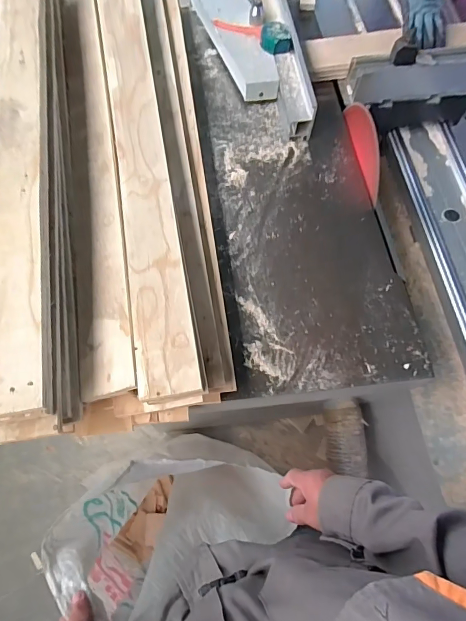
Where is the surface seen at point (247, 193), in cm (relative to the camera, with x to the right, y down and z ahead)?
(2.7, -23.3, 83.3)

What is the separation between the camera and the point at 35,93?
0.76 meters

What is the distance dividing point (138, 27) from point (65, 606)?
114.3cm

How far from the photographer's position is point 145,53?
89.8 centimetres

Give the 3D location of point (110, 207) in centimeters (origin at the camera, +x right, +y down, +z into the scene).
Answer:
(-22.6, -18.3, 72.1)

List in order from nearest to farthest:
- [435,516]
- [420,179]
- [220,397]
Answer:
[435,516], [220,397], [420,179]

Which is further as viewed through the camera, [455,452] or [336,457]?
[336,457]

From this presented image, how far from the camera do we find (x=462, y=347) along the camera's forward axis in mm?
821

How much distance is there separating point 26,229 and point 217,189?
15.22 inches

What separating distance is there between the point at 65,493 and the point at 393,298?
1.21 m

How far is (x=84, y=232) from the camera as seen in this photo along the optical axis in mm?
740

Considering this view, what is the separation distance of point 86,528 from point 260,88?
0.95 m

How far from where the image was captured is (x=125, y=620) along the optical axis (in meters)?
0.52

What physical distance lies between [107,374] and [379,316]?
1.562 ft

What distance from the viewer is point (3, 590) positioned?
3.926ft

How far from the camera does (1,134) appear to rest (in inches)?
28.13

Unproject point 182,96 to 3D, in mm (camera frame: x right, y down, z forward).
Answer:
(-114, -461, 901)

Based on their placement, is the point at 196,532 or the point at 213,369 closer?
the point at 213,369

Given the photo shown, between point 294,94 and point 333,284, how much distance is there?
43.5 centimetres

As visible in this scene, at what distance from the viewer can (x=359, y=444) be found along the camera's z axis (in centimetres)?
108.0

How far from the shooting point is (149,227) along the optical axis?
2.234 feet

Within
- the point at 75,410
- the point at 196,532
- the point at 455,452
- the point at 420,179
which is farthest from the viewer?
the point at 420,179

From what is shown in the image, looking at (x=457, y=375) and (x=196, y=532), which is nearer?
(x=196, y=532)
